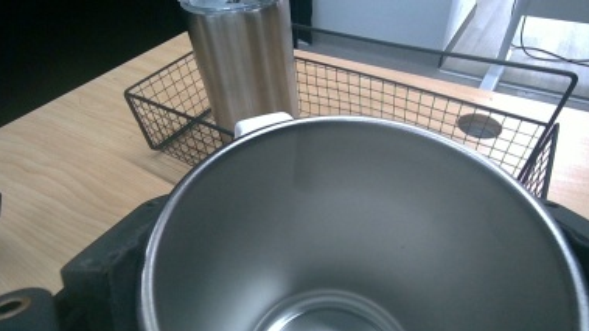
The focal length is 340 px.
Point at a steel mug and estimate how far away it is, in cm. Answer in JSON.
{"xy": [365, 249], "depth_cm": 10.4}
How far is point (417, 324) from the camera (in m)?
0.100
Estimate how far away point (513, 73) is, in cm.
167.4
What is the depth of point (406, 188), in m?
0.093
